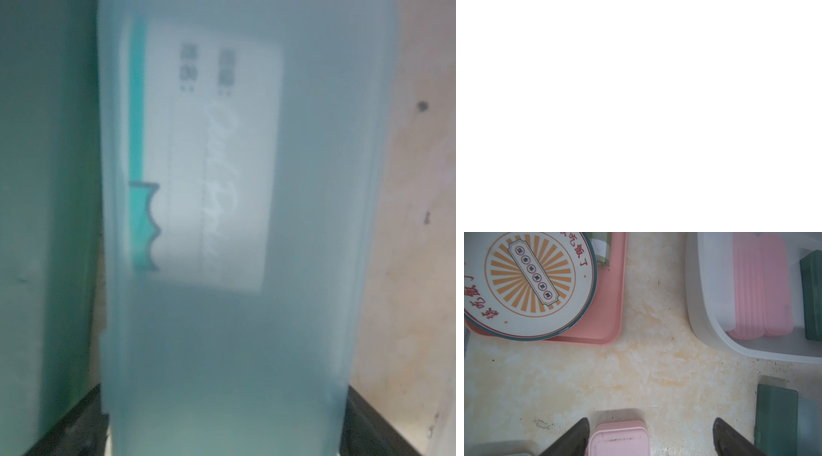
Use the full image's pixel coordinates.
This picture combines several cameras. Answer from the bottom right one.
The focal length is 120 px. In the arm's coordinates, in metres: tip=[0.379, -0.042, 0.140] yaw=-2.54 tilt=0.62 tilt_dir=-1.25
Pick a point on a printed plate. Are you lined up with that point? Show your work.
Printed plate: at (531, 280)
Spot straight below the gripper: (632, 390)
Offset right in the picture ≈ -0.161 m
Offset up in the picture ≈ 0.165 m
Picture right, in the arm's axes = (cos(yaw), sin(yaw)) = (cos(-2.54), sin(-2.54)) = (-0.824, -0.566)
Picture up, in the arm's axes = (-sin(yaw), cos(yaw)) = (0.566, -0.824)
Move = offset right × picture right + offset up × picture up = -0.161 × (-0.824, -0.566) + 0.165 × (0.566, -0.824) = (0.226, -0.045) m
Goal = tip + move = (0.379, -0.042) + (0.226, -0.045) = (0.605, -0.087) m
Distance to move = √(0.226² + (-0.045)²) = 0.230 m
Lined up (within 0.02 m)? 0.230 ≥ 0.02, so no
